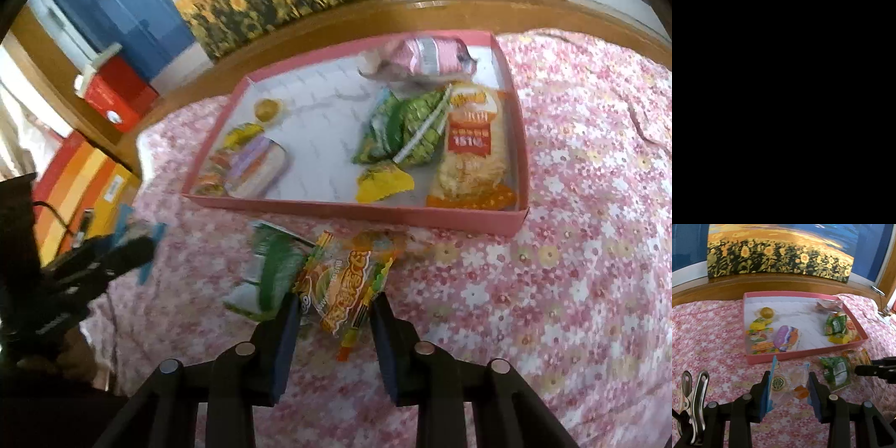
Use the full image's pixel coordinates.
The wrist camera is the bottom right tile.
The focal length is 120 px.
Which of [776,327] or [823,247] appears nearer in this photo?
[776,327]

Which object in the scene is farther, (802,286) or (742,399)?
(802,286)

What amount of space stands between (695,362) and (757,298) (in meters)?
0.202

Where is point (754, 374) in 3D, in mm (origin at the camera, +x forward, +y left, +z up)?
(172, 46, -59)

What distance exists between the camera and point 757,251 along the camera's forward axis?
0.250m

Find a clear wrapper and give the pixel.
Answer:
(789, 380)

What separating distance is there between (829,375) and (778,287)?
247 millimetres

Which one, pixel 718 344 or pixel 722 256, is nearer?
pixel 718 344

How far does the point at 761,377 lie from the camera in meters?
0.172

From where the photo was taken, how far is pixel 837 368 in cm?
17.3

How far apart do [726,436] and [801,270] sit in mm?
421

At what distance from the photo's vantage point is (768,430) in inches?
4.55

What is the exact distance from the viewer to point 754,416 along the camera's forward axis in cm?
6.2

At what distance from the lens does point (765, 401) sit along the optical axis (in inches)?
3.26

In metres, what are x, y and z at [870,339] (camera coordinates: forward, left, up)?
(0.283, -0.255, -0.006)

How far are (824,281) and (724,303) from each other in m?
0.309

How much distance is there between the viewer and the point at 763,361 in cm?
18.5

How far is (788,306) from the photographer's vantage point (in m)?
0.299
